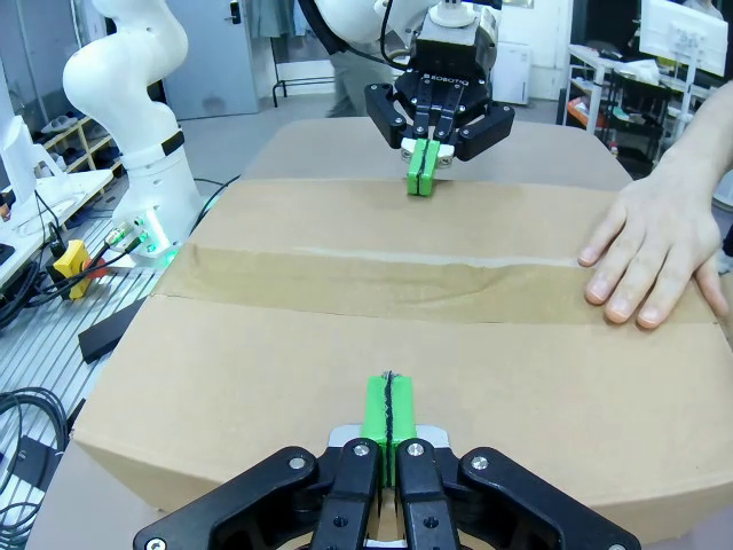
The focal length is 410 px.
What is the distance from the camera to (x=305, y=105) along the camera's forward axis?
11.880 feet

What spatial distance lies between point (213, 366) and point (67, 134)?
124.97 inches

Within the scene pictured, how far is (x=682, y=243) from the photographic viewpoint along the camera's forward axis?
0.673 ft

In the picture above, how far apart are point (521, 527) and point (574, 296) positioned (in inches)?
6.13

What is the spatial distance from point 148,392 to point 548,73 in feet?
14.19

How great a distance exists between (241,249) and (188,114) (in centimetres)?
418.0

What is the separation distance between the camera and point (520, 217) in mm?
256

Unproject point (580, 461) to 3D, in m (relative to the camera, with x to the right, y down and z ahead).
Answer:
(0.080, 0.067, 0.131)

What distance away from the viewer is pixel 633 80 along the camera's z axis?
1918mm

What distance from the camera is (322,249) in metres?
0.25

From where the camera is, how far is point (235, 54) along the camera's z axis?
3.24 meters

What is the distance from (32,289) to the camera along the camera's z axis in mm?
573

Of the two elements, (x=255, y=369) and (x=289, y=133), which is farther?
(x=289, y=133)

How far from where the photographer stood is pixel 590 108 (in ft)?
7.60

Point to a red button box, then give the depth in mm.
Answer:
(69,258), 586 mm

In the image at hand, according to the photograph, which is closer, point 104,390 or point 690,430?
point 690,430

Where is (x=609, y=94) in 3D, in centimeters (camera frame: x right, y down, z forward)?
(160.9, -125.7, 221.2)

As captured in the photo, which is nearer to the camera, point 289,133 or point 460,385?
point 460,385
